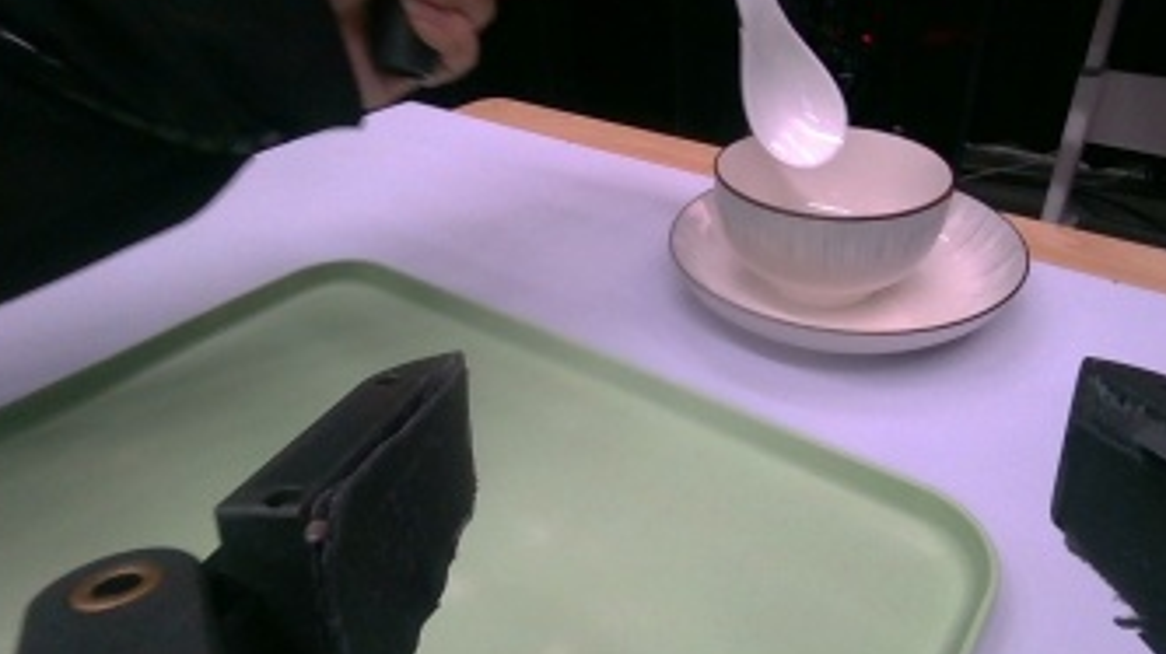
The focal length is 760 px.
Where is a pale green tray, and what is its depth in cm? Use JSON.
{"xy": [709, 624], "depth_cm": 24.3}
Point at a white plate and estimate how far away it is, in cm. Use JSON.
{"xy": [961, 285], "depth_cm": 38.7}
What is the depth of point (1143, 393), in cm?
7.7
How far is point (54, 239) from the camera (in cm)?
27.6
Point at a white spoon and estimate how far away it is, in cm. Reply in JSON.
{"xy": [789, 92], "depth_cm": 34.0}
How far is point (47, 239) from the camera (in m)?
0.28
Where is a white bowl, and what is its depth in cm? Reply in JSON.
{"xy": [831, 225], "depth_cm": 32.3}
